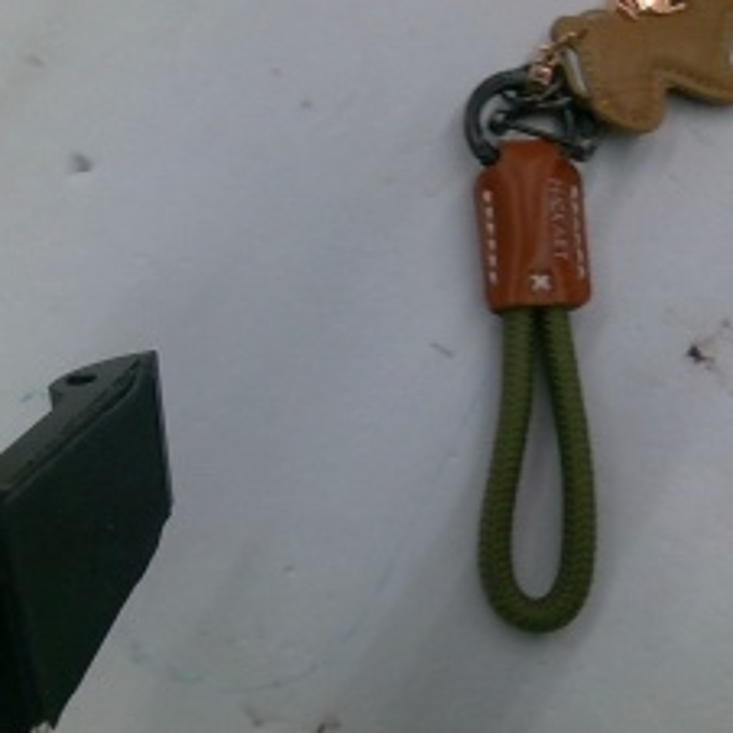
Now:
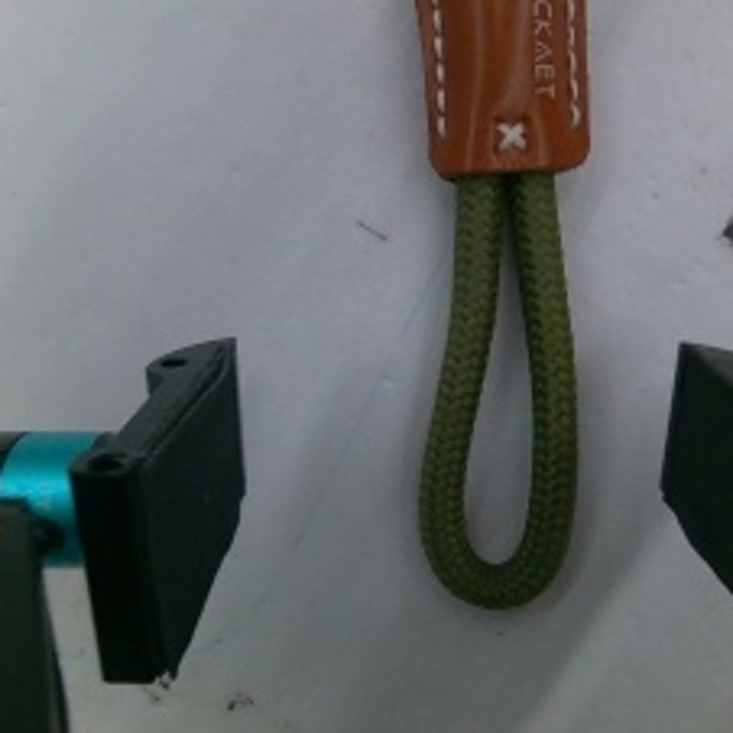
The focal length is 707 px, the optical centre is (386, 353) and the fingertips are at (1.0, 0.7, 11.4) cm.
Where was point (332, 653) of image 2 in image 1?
[406, 679]
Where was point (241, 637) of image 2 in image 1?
[332, 665]
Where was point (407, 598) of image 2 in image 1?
[466, 627]
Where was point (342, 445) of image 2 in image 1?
[417, 506]
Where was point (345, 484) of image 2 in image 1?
[419, 535]
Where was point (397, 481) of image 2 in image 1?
[460, 531]
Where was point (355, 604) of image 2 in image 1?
[425, 635]
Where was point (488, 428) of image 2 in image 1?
[527, 492]
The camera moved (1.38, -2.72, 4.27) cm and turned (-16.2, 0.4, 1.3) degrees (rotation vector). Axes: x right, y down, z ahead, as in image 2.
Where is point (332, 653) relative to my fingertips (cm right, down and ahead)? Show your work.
Same point in image 1: (406, 679)
Lens distortion: small
Corrected for the turn = (406, 679) rotated by (16.2, -0.4, -1.3) degrees = (404, 459)
Parallax in y = 459 - 653 = -194 px
Pixels from centre = 459 - 353 = 106 px
Depth = (focal length * move down - pixels from centre * move ahead) / parallax = (707 * (-2.72) - 106 * 4.27) / (-194) = (-1923.04 - 452.62) / (-194) = -2375.66 / (-194) = 12.2 cm
Right of the camera = (x - centre x) * depth / focal length = (332 - 386) * 12.2 / 707 = -0.9 cm
Down from the camera = (y - centre y) * depth / focal length = (653 - 353) * 12.2 / 707 = 5.2 cm
From the fingertips = (right, down, depth) - fingertips = (-0.9, 5.2, 12.2) - (1.0, 0.7, 11.4) = (-1.9, 4.5, 0.8) cm
Would the fingertips close on that exact spot? no
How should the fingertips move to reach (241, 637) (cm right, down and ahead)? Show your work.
Same point in image 1: (332, 665)
Lens distortion: small
Corrected for the turn = (332, 665) rotated by (16.2, -0.4, -1.3) degrees = (336, 449)
Parallax in y = 449 - 637 = -188 px
Pixels from centre = 449 - 353 = 96 px
Depth = (focal length * move down - pixels from centre * move ahead) / parallax = (707 * (-2.72) - 96 * 4.27) / (-188) = (-1923.04 - 409.92) / (-188) = -2332.96 / (-188) = 12.4 cm
Right of the camera = (x - centre x) * depth / focal length = (241 - 386) * 12.4 / 707 = -2.5 cm
Down from the camera = (y - centre y) * depth / focal length = (637 - 353) * 12.4 / 707 = 5.0 cm
From the fingertips = (right, down, depth) - fingertips = (-2.5, 5.0, 12.4) - (1.0, 0.7, 11.4) = (-3.5, 4.3, 1.0) cm
Would the fingertips close on that exact spot? no
